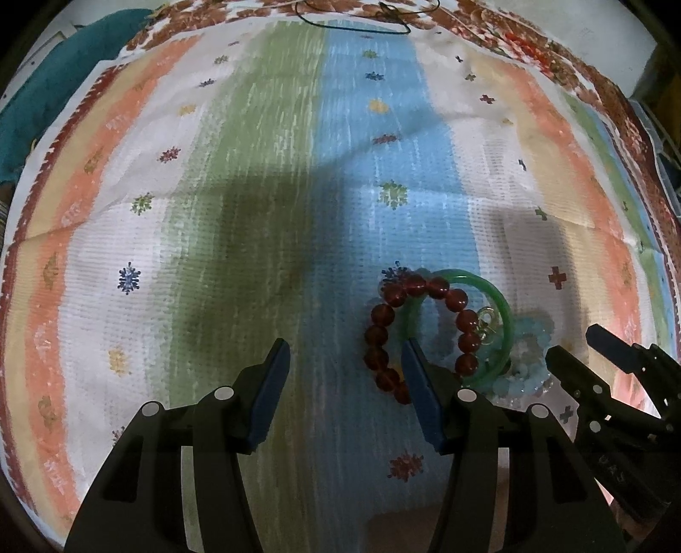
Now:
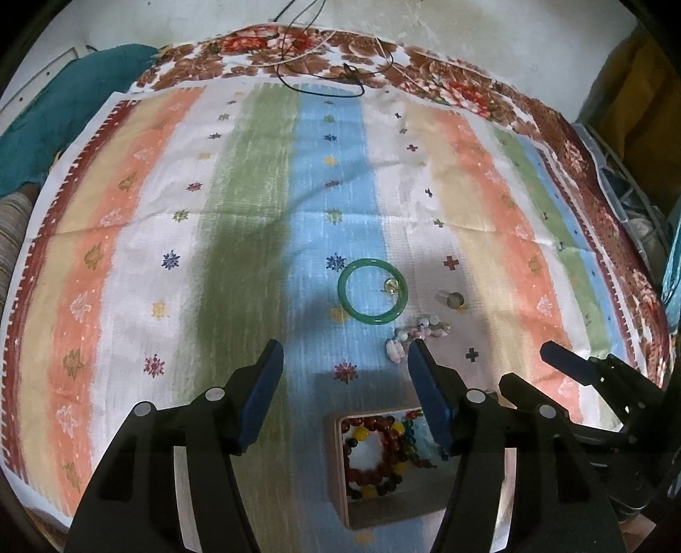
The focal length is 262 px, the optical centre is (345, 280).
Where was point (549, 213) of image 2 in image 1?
[627, 202]
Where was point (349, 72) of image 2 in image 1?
[388, 12]
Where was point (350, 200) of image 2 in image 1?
[417, 166]
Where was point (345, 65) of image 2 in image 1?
[381, 4]
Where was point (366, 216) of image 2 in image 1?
[444, 194]
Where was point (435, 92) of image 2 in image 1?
[492, 41]
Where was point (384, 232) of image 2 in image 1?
[473, 225]
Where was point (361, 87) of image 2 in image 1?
[405, 26]
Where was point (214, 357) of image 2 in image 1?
hidden
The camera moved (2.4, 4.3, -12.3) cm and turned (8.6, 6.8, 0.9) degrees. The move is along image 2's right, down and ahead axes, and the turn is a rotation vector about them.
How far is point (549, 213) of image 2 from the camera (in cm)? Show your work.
Match in image 1: (627, 202)
Lens distortion: too large to triangulate
Estimated depth ~ 44.2 cm
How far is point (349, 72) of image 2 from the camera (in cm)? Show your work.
Match in image 1: (388, 12)
Lens distortion: too large to triangulate
Estimated depth ~ 50.6 cm
